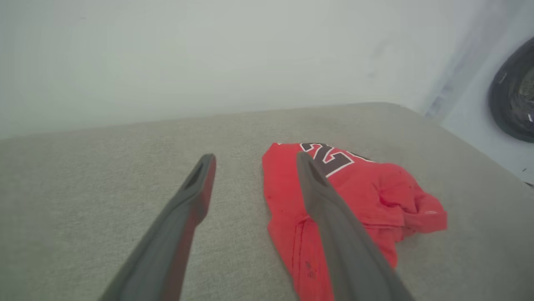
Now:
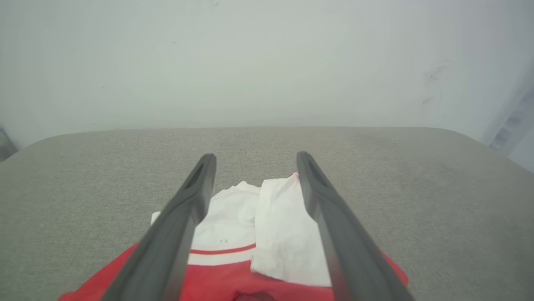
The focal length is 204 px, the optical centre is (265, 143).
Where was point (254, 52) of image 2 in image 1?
[186, 26]
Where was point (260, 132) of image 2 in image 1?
[201, 124]
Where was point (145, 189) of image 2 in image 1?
[50, 222]
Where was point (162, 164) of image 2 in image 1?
[74, 183]
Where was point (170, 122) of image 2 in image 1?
[93, 117]
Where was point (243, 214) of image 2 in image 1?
hidden
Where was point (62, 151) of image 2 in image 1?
out of view
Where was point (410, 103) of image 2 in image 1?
[357, 77]
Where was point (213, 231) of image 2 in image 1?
hidden
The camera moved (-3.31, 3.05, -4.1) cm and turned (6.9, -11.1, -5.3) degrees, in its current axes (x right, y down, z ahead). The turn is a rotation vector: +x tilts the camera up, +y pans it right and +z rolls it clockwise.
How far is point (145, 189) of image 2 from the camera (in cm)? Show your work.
Match in image 1: (50, 222)
Lens distortion: too large to triangulate
Estimated depth ≈ 28.7 cm
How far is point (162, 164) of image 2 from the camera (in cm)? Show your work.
Match in image 1: (74, 183)
Lens distortion: too large to triangulate
Estimated depth ≈ 33.8 cm
